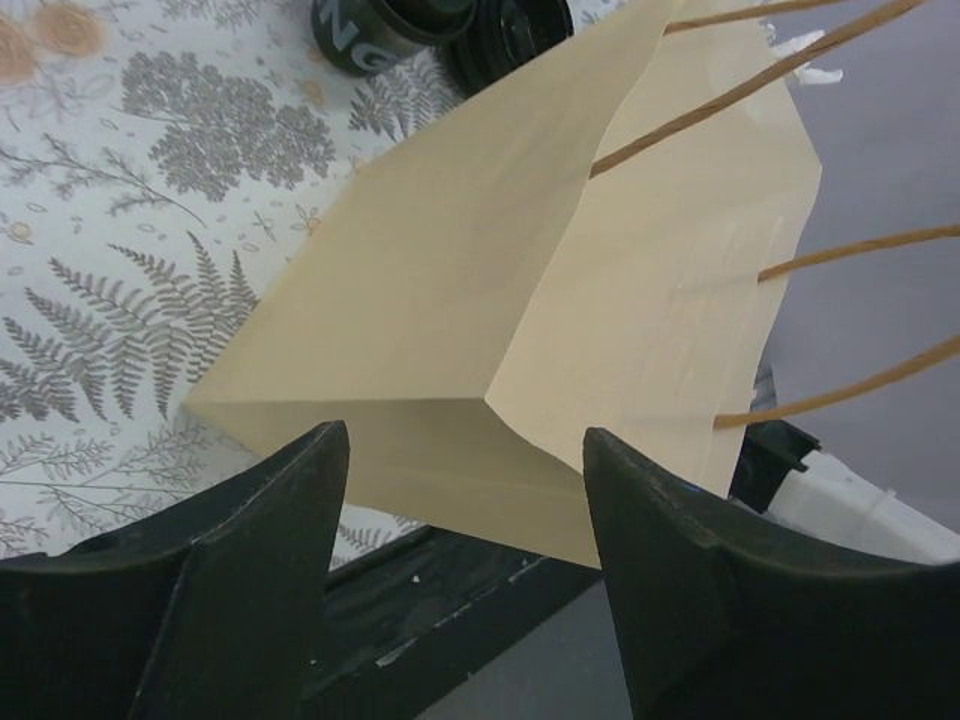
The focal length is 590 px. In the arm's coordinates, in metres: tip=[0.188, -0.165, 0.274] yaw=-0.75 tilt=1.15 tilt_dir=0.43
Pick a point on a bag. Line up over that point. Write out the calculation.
Bag: pixel (488, 303)
Going straight down, the gripper lands at: (181, 435)
Gap right in the image ~ 0.024 m
Gap up in the image ~ 0.040 m
Image right, in the arm's axes = (cos(yaw), sin(yaw)) = (cos(-0.75), sin(-0.75)) = (0.732, -0.682)
Image up, in the arm's axes = (-sin(yaw), cos(yaw)) = (0.682, 0.732)
Move = gap right * image right + gap up * image up = 0.024 * (0.732, -0.682) + 0.040 * (0.682, 0.732) = (0.045, 0.013) m
Target = tip + move = (0.188, -0.165) + (0.045, 0.013) = (0.233, -0.152) m
Distance to move = sqrt(0.045**2 + 0.013**2) = 0.047 m
Lined up already (within 0.02 m)? 0.047 >= 0.02, so no
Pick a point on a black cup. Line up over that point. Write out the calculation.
Black cup: pixel (365, 36)
Going straight down, the gripper lands at: (181, 435)
Gap right in the image ~ 0.073 m
Gap up in the image ~ 0.249 m
Image right, in the arm's axes = (cos(yaw), sin(yaw)) = (cos(-0.75), sin(-0.75)) = (0.732, -0.682)
Image up, in the arm's axes = (-sin(yaw), cos(yaw)) = (0.682, 0.732)
Move = gap right * image right + gap up * image up = 0.073 * (0.732, -0.682) + 0.249 * (0.682, 0.732) = (0.223, 0.132) m
Target = tip + move = (0.188, -0.165) + (0.223, 0.132) = (0.411, -0.033) m
Distance to move = sqrt(0.223**2 + 0.132**2) = 0.259 m
Lined up already (within 0.02 m)? 0.259 >= 0.02, so no
